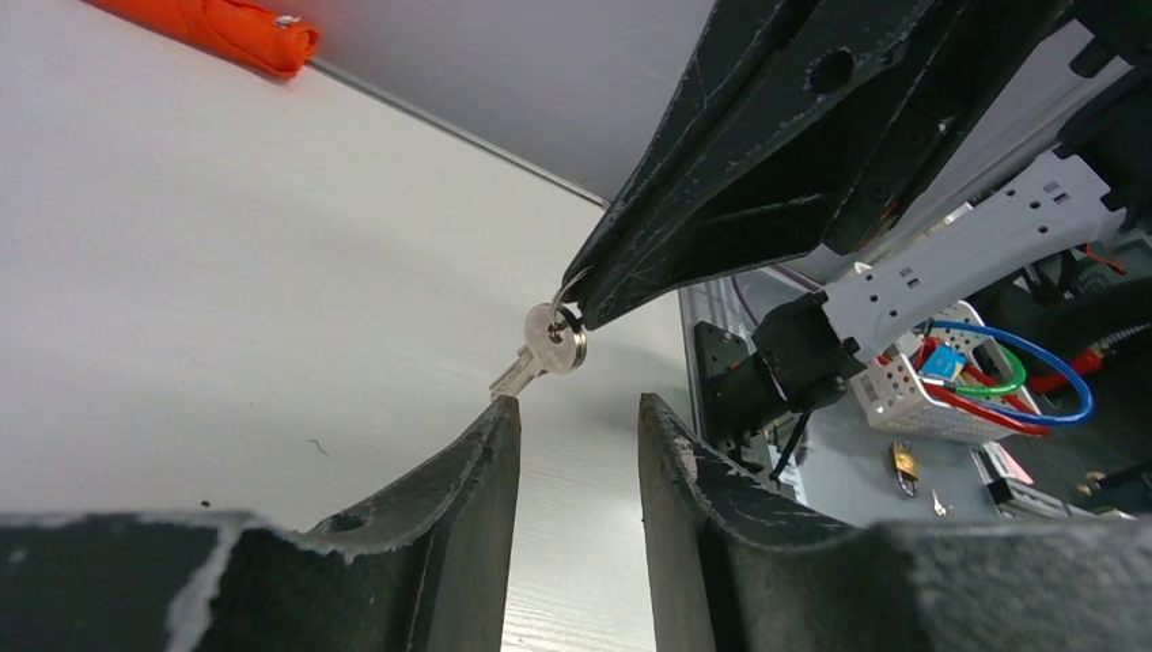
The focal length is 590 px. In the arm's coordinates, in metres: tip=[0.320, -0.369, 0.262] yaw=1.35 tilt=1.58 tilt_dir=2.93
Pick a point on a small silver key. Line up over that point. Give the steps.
Small silver key: at (553, 349)
Where the gripper would land: (369, 627)
Gap right in the picture ≈ -0.007 m, ignoring height (the point only appears right of the landing spot because of the viewpoint)
Gap up in the picture ≈ 0.016 m
Picture right, in the arm's axes = (cos(yaw), sin(yaw)) = (cos(1.35), sin(1.35)) = (0.219, 0.976)
Picture up, in the arm's axes = (-sin(yaw), cos(yaw)) = (-0.976, 0.219)
Move = gap right × picture right + gap up × picture up = -0.007 × (0.219, 0.976) + 0.016 × (-0.976, 0.219) = (-0.017, -0.003) m
Goal = tip + move = (0.320, -0.369) + (-0.017, -0.003) = (0.303, -0.372) m
Distance to move = √((-0.017)² + (-0.003)²) = 0.017 m
Lined up already (within 0.02 m)? 0.017 < 0.02, so yes
